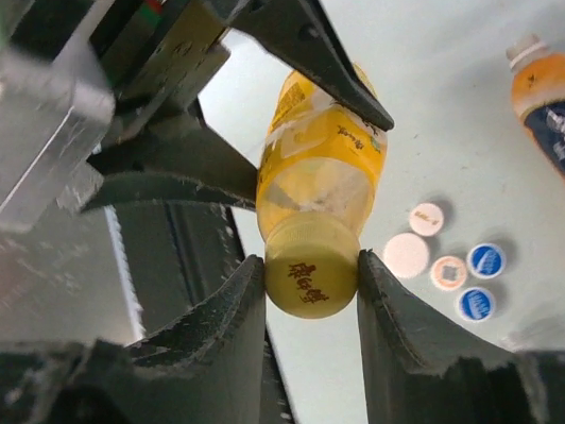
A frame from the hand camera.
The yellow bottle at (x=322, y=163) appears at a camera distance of 17 cm.
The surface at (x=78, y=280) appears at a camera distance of 50 cm.
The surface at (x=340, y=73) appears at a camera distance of 18 cm.
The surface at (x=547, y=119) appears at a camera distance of 33 cm.
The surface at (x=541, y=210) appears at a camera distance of 37 cm.
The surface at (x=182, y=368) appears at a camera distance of 6 cm.
